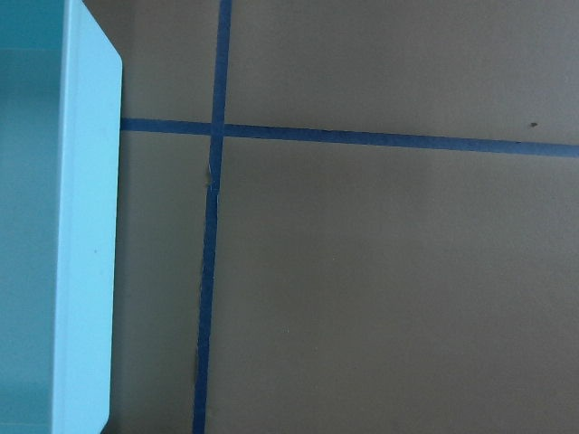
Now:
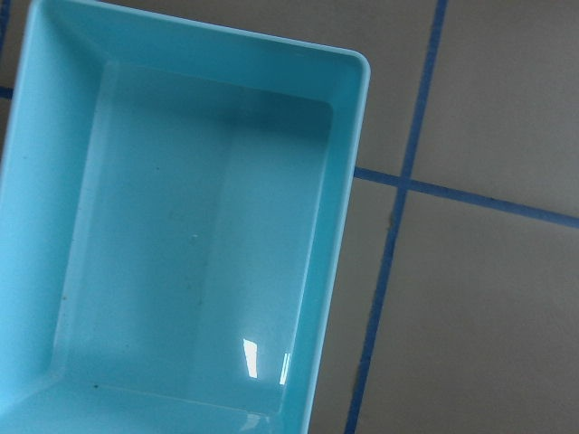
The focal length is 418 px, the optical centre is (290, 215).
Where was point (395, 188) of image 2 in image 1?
[208, 137]
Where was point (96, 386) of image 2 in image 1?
out of view
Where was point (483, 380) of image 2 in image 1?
[347, 345]
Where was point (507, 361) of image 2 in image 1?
[373, 319]
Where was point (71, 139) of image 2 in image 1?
out of view
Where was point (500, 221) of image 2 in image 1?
[338, 155]
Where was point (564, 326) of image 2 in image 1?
[435, 268]
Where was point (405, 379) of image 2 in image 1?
[254, 358]
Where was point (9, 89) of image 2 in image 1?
out of view
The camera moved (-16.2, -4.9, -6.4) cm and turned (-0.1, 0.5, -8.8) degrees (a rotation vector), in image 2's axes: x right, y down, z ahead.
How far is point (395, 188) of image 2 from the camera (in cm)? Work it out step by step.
Same point in image 1: (208, 137)
Lens distortion: small
With the camera's turn undone = (208, 137) rotated by (0.1, -0.5, 8.8) degrees = (217, 124)
Disparity in x = 217 - 395 = -178 px
Pixels from centre = 217 - 290 = -73 px
Depth = (focal length * move right - pixels from centre * move ahead) / disparity = (418 * (-16.2) - (-73) * (-6.4)) / (-178) = (-6771.6 - 467.2) / (-178) = -7238.8 / (-178) = 40.7 cm
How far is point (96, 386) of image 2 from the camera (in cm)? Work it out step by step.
Same point in image 1: out of view, so can't triangulate
Depth: about 39.7 cm
